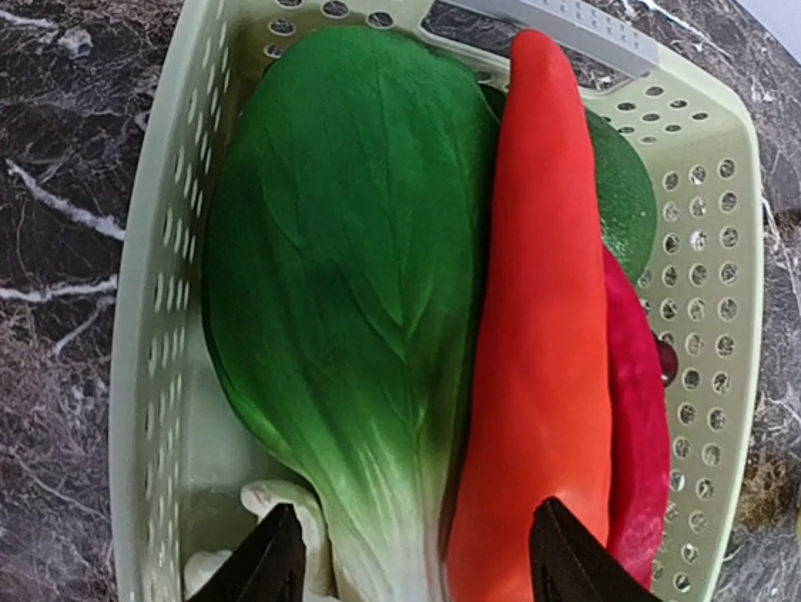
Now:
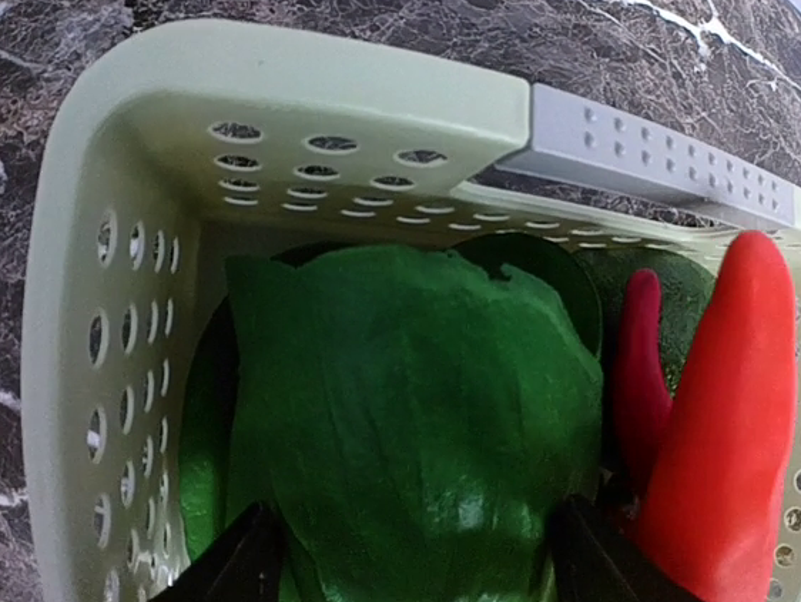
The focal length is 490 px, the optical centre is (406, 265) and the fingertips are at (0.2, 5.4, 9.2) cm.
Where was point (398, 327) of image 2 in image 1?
[376, 70]
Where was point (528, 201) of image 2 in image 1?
[469, 50]
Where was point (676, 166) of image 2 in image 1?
[549, 1]
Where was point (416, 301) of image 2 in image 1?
[387, 56]
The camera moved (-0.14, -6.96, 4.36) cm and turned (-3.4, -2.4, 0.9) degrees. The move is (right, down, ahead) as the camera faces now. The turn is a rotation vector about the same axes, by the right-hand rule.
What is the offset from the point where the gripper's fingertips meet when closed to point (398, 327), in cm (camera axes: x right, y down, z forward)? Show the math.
Same point in image 1: (376, 70)
Lens distortion: small
With the camera's turn undone = (376, 70) rotated by (3.4, 2.4, -0.9) degrees = (393, 36)
Disparity in y = 36 - 327 = -291 px
Pixels from centre = 36 - 265 = -229 px
Depth = (focal length * move down - pixels from centre * move ahead) / disparity = (490 * (-6.96) - (-229) * 4.36) / (-291) = (-3410.4 - (-998.44)) / (-291) = -2411.96 / (-291) = 8.3 cm
Right of the camera = (x - centre x) * depth / focal length = (398 - 406) * 8.3 / 490 = -0.1 cm
Down from the camera = (y - centre y) * depth / focal length = (327 - 265) * 8.3 / 490 = 1.1 cm
From the fingertips = (right, down, depth) - fingertips = (-0.1, 1.1, 8.3) - (0.2, 5.4, 9.2) = (-0.3, -4.3, -0.9) cm
Between the fingers? no
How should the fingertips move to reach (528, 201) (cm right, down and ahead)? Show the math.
Same point in image 1: (469, 50)
Lens distortion: too large to triangulate
Depth by eye ≈ 9.9 cm
Right of the camera = (x - centre x) * depth / focal length = (528 - 406) * 9.9 / 490 = 2.5 cm
Down from the camera = (y - centre y) * depth / focal length = (201 - 265) * 9.9 / 490 = -1.3 cm
From the fingertips = (right, down, depth) - fingertips = (2.5, -1.3, 9.9) - (0.2, 5.4, 9.2) = (2.3, -6.7, 0.7) cm
Between the fingers? no
